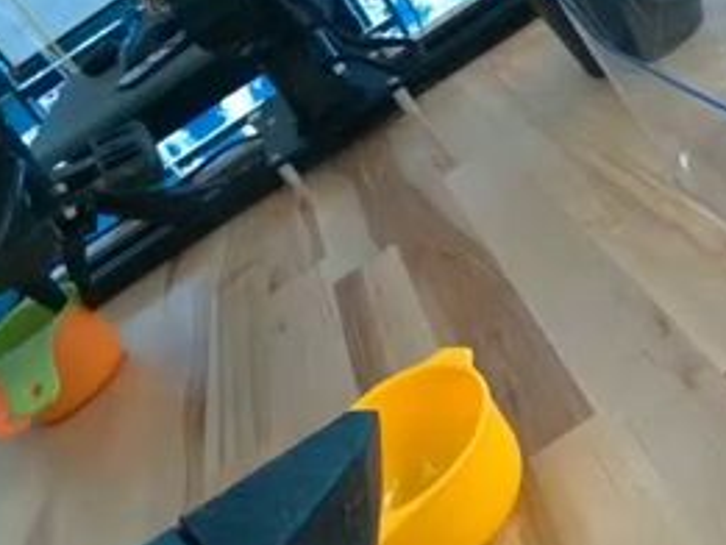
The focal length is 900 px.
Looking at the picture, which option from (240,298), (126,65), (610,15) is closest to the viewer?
(610,15)

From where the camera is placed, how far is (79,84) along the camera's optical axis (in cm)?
145.8

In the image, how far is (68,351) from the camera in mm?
612

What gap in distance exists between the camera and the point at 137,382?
1.951 ft

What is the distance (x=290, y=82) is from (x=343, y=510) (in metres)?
0.664

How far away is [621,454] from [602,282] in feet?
0.341

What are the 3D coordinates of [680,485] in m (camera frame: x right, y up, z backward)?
(0.099, -0.067, -0.271)

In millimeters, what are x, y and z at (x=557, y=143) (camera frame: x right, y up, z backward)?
(113, 75, -513)

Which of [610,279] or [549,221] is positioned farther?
[549,221]

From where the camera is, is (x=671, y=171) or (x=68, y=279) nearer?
(x=671, y=171)

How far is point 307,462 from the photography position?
8.9 cm

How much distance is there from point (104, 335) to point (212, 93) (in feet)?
1.597

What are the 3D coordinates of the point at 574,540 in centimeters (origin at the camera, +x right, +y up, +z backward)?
(6.7, -8.6, -27.9)

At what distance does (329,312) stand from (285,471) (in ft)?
1.391

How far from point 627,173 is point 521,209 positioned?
6.1 cm

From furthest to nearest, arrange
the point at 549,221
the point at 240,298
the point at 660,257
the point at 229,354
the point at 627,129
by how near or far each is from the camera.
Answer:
the point at 240,298 → the point at 229,354 → the point at 627,129 → the point at 549,221 → the point at 660,257

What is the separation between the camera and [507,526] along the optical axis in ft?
0.991

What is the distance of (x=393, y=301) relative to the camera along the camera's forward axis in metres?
0.479

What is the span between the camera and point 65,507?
511 millimetres

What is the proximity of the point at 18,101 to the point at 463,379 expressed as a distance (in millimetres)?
3340

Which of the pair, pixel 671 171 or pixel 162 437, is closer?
pixel 671 171

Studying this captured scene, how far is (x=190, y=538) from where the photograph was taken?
7.3 centimetres

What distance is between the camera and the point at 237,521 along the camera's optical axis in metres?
0.075
